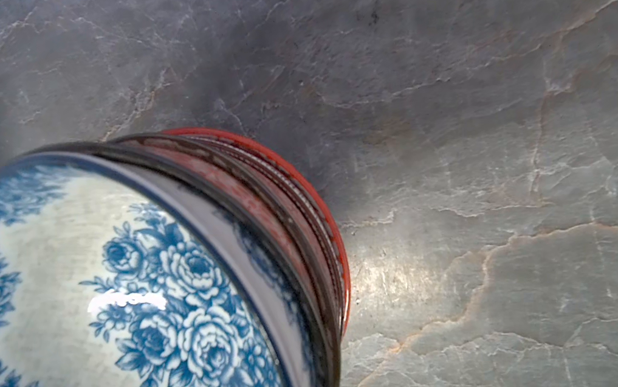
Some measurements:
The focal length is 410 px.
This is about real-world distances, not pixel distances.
Q1. How far are point 163,278 and point 589,170 from each other? Roughly is fine. Reply in plain English.
A1. Straight line: 19cm.

Q2. Give me the range from the camera to point 163,278. Roughly is fine. Reply in plain English.
A2. Point 163,278 sits about 14cm away.

Q3. Not the pixel distance, the real one: how far is point 197,115 from point 613,222? Roughly is fine. Reply in plain English.
A3. It comes to 20cm.

Q4. what is distance of point 589,170 to the camera
Roughly is fine. Reply in plain English.
A4. Somewhere near 19cm.

Q5. Which sits closer to the camera, point 85,201 or point 112,58, in this frame? Reply in plain English.
A5. Closer: point 85,201

Q6. how far apart point 85,201 and point 440,7
Roughly is fine. Reply in plain English.
A6. My estimate is 16cm.

Q7. Point 197,115 is how far from the camera? Roughly is fine. Reply in plain English.
A7. Approximately 21cm.

Q8. Tell me how far into the scene point 613,222 sits, measured from the camera. Roughly is fine. Reply in plain English.
A8. 19cm, roughly.

